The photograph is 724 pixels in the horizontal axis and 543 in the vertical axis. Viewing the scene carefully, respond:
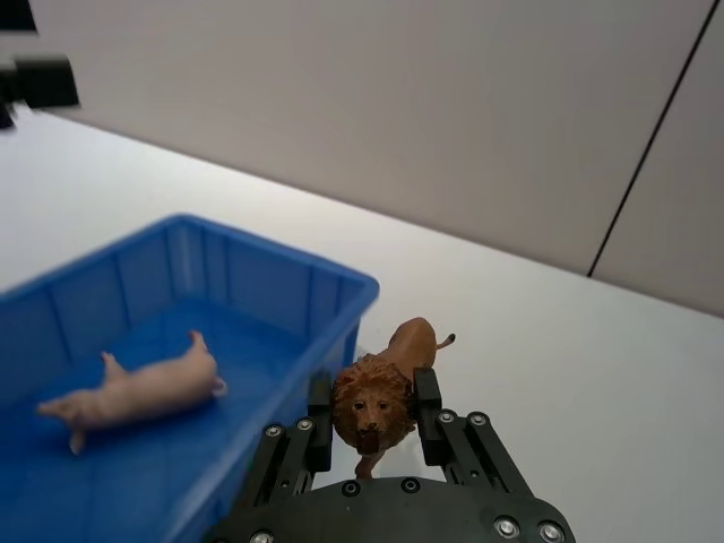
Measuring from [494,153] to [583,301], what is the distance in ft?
0.600

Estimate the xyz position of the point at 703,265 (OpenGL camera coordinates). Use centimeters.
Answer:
(34.8, 0.7, -44.8)

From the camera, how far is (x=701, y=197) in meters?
0.423

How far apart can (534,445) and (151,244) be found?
0.998 ft

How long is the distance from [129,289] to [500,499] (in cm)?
29.9

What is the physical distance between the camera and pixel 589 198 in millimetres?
466

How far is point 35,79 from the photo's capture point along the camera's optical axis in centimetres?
17.2

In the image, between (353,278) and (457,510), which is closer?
(457,510)

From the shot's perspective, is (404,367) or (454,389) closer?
(404,367)

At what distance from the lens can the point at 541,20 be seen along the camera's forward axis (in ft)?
1.371

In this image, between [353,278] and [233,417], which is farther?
[353,278]

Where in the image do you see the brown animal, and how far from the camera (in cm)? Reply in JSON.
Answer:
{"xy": [380, 391], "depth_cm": 15.7}

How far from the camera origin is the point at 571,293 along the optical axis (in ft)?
1.508

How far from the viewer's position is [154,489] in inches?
9.25

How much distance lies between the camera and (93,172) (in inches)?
22.18

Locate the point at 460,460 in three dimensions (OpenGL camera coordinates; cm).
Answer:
(2.8, -5.3, -12.4)

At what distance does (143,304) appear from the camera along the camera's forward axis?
1.102 feet

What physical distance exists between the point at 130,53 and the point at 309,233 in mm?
389
